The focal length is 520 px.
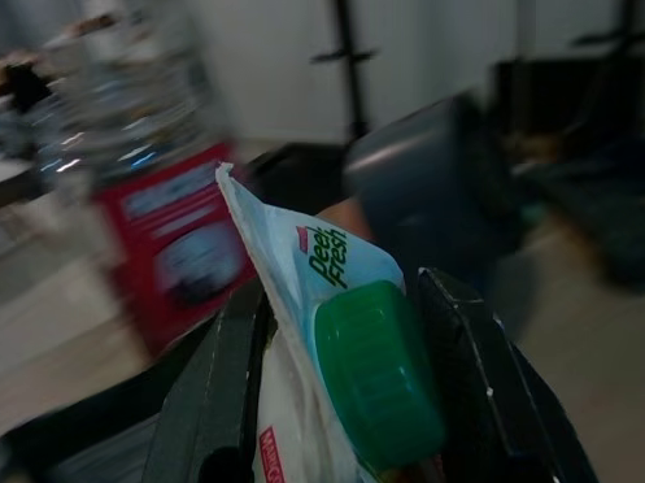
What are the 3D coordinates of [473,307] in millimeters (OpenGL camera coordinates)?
(24, -11, -84)

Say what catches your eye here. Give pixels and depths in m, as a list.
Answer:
- green cap (379, 369): 0.075 m

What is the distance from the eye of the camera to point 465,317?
8.2 cm

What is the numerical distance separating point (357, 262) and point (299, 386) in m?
0.034

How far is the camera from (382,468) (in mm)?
75

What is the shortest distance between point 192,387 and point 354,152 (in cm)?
40.2

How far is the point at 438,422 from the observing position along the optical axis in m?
0.076

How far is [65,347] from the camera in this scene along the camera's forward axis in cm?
49.5

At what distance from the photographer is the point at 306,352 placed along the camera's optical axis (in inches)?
3.10

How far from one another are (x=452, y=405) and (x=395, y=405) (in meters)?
0.010

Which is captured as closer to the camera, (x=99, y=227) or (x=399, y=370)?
(x=399, y=370)

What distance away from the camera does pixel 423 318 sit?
9.4cm

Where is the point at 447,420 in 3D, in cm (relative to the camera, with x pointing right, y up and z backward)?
(1.8, -2.7, -7.8)

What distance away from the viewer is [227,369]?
73 millimetres

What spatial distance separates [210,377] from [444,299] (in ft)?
0.132

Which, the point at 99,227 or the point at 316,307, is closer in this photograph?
the point at 316,307

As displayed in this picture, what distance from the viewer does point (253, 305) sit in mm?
86

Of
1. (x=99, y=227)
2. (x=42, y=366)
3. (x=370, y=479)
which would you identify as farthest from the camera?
(x=42, y=366)
